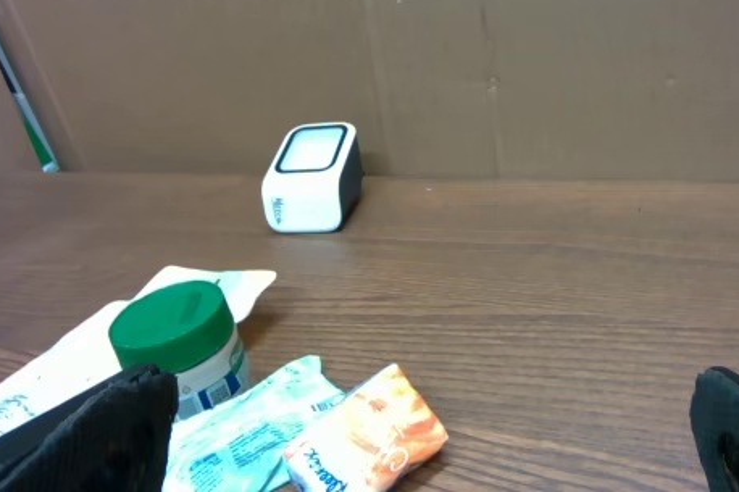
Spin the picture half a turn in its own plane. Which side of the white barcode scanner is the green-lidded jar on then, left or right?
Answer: right
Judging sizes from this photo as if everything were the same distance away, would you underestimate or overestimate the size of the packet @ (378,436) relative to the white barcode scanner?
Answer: overestimate
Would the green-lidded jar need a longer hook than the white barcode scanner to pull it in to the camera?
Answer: no
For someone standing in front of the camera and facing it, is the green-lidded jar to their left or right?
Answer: right
